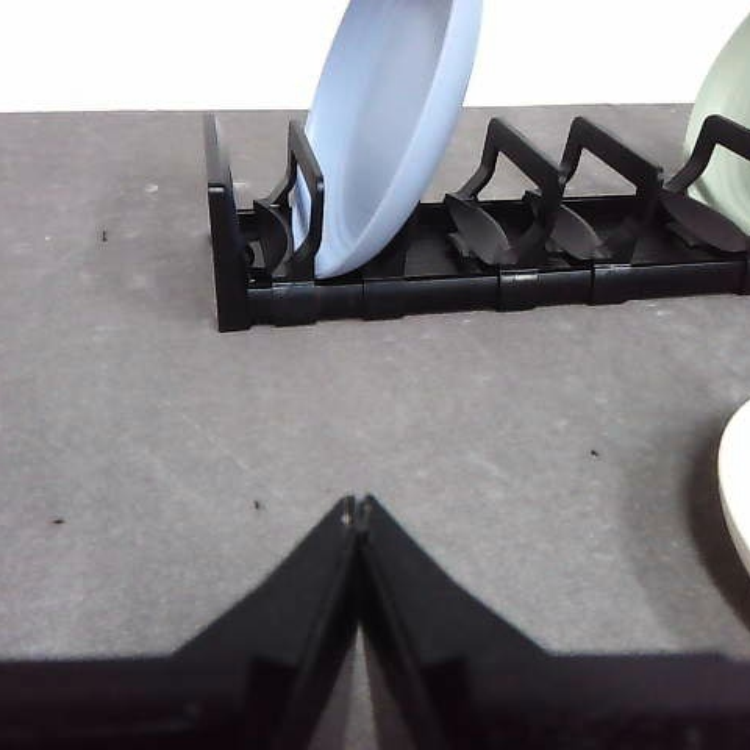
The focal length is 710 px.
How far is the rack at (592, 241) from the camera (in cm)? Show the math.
Real span ≈ 10.4 cm
Opposite edges: (520, 134), (532, 308)
Apparent span = √((532 − 520)² + (308 − 134)²) = 174 px
Depth = focal length × real span / apparent span = 710 × 10.4 / 174 = 42.4 cm
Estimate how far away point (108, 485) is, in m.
0.280
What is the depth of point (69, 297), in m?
0.392
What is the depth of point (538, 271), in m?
0.406
